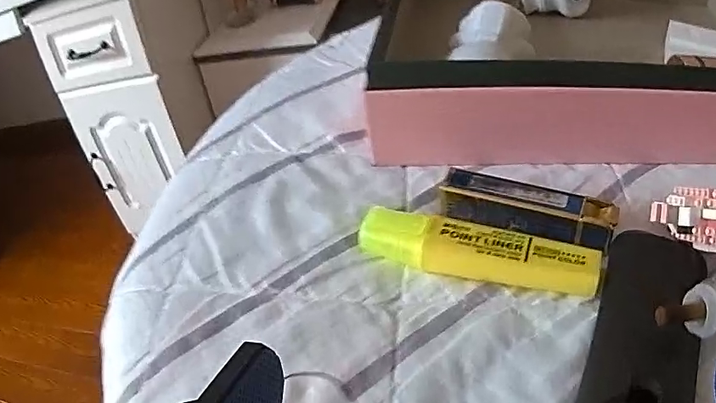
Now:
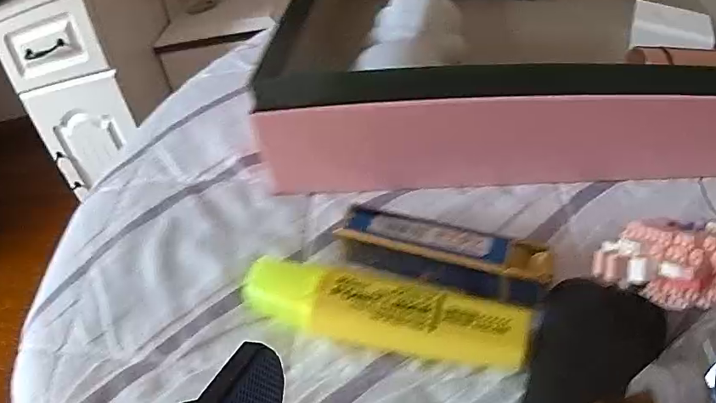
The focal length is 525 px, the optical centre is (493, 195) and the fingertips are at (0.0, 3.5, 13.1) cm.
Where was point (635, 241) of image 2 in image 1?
[682, 195]
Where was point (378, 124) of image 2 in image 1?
[470, 106]
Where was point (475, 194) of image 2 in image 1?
[546, 169]
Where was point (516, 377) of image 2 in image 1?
[591, 302]
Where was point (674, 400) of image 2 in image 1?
out of view
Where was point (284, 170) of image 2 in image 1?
[383, 144]
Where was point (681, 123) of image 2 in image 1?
[712, 115]
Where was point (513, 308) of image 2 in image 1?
[586, 249]
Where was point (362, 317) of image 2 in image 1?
[467, 252]
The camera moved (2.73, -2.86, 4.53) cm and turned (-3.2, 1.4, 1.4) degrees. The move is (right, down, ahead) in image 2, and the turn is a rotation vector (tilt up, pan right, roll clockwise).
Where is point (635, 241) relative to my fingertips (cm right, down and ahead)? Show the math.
Same point in image 1: (682, 195)
Lens distortion: small
With the camera's turn undone = (682, 195) rotated by (3.2, -1.4, -1.4) degrees = (668, 161)
Disparity in y = 161 - 241 = -80 px
Pixels from centre = 161 - 195 = -34 px
Depth = (focal length * move down - pixels from centre * move ahead) / disparity = (525 * (-2.86) - (-34) * 4.53) / (-80) = (-1501.5 - (-154.02)) / (-80) = -1347.48 / (-80) = 16.8 cm
Right of the camera = (x - centre x) * depth / focal length = (635 - 493) * 16.8 / 525 = 4.5 cm
Down from the camera = (y - centre y) * depth / focal length = (241 - 195) * 16.8 / 525 = 1.5 cm
From the fingertips = (right, down, depth) - fingertips = (4.5, 1.5, 16.8) - (0.0, 3.5, 13.1) = (4.5, -2.0, 3.7) cm
Would the fingertips close on that exact spot? no
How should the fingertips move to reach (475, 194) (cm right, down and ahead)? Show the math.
Same point in image 1: (546, 169)
Lens distortion: small
With the camera's turn undone = (546, 169) rotated by (3.2, -1.4, -1.4) degrees = (532, 138)
Disparity in x = 532 - 475 = 57 px
Pixels from centre = 532 - 493 = 39 px
Depth = (focal length * move right - pixels from centre * move ahead) / disparity = (525 * 2.73 - 39 * 4.53) / 57 = (1433.25 - 176.67) / 57 = 1256.58 / 57 = 22.0 cm
Right of the camera = (x - centre x) * depth / focal length = (475 - 493) * 22.0 / 525 = -0.8 cm
Down from the camera = (y - centre y) * depth / focal length = (194 - 195) * 22.0 / 525 = 0.0 cm
From the fingertips = (right, down, depth) - fingertips = (-0.8, 0.0, 22.0) - (0.0, 3.5, 13.1) = (-0.8, -3.5, 8.9) cm
Would the fingertips close on that exact spot? no
